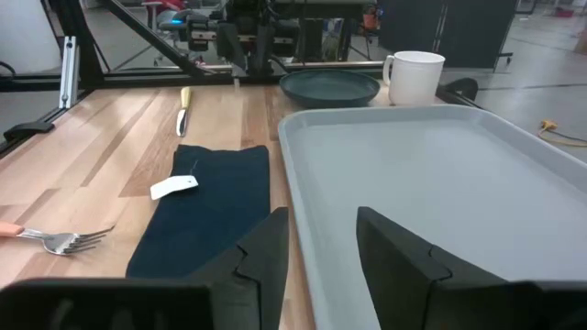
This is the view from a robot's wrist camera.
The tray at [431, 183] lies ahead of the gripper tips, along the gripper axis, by 0.231 meters.
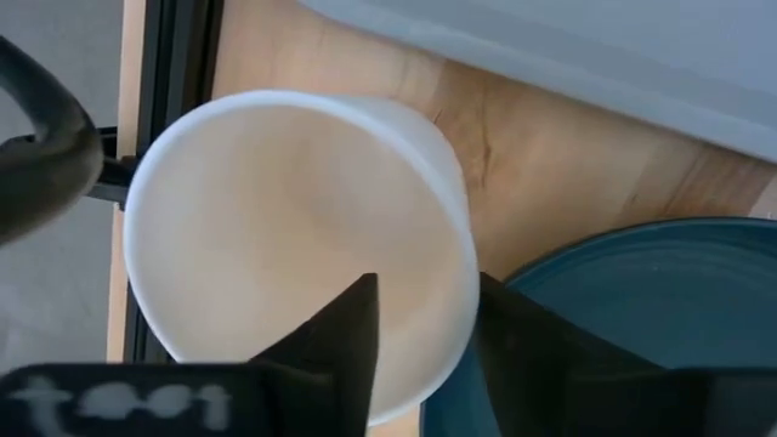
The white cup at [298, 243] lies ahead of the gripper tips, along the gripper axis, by 0.042 meters.
